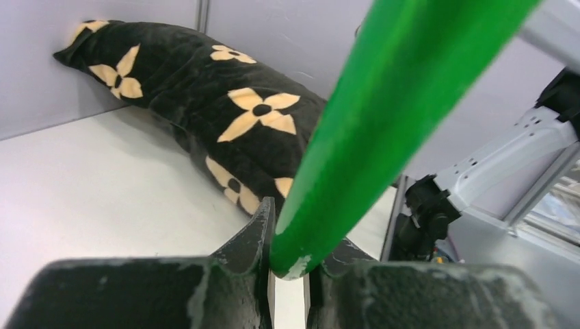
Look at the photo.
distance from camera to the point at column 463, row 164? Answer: ~19.5 inches.
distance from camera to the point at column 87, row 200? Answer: ~18.6 inches.
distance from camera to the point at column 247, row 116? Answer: ~20.5 inches.
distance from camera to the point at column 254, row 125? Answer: ~20.1 inches.
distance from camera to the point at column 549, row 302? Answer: ~22.2 inches.
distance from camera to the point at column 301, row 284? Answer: ~17.8 inches.
